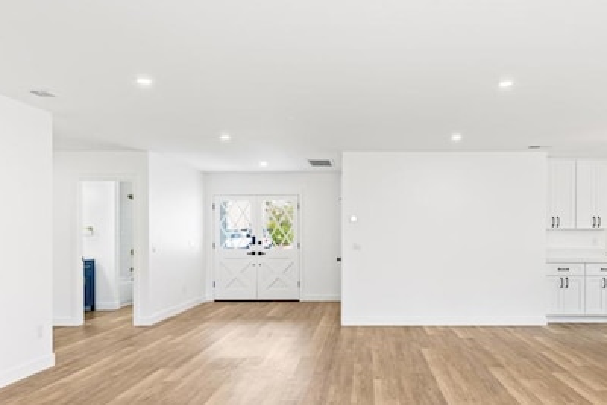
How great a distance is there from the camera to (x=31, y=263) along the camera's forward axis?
4.72 meters

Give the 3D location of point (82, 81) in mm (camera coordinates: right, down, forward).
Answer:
(-1752, -954, 4031)

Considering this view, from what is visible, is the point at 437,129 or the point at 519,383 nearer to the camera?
the point at 519,383

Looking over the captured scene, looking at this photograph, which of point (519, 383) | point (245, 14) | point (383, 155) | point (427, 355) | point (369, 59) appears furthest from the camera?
point (383, 155)

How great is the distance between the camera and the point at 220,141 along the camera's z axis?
651 centimetres

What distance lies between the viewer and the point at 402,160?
7.12 m

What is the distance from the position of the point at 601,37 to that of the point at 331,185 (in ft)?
22.5

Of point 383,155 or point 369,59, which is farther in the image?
point 383,155

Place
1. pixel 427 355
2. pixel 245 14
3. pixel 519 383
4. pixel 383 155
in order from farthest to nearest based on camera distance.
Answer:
pixel 383 155
pixel 427 355
pixel 519 383
pixel 245 14

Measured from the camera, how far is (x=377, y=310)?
6.99m

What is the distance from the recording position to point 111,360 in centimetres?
509

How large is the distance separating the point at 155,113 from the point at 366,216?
3.34 meters

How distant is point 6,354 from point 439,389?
3818 millimetres

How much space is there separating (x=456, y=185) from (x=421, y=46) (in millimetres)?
4219

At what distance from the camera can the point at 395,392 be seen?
396 centimetres

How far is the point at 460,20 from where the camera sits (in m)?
2.83

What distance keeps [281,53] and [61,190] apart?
5.23m

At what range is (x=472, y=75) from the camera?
3.74 m

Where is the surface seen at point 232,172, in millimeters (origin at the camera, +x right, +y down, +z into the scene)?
(-1376, -574, 9719)

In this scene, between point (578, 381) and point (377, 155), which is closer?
point (578, 381)

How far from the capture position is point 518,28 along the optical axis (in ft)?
9.54

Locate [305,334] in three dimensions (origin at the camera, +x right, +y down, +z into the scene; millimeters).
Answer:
(36, 1769, 6371)

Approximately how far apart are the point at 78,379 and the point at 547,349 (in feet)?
16.3
